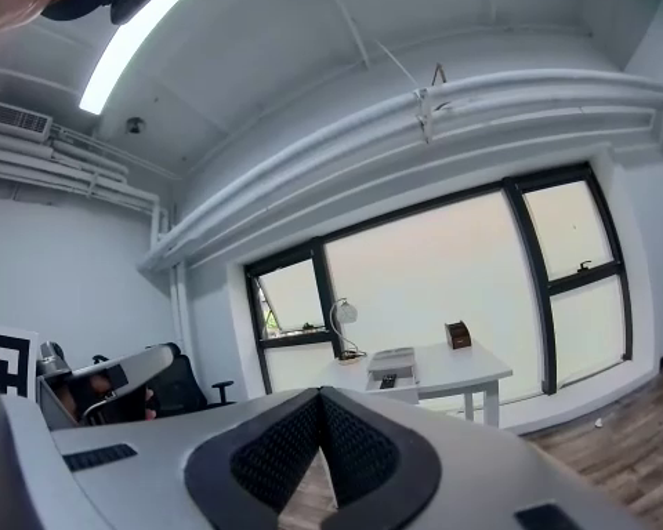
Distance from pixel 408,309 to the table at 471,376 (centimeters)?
about 97.6 centimeters
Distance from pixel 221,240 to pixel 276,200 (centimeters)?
about 95.0 centimeters
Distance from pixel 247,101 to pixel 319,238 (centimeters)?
about 164.8 centimeters
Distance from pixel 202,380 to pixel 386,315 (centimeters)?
about 217.4 centimeters
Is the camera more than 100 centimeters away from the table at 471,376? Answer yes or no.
no
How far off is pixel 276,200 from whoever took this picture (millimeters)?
about 1515 millimeters
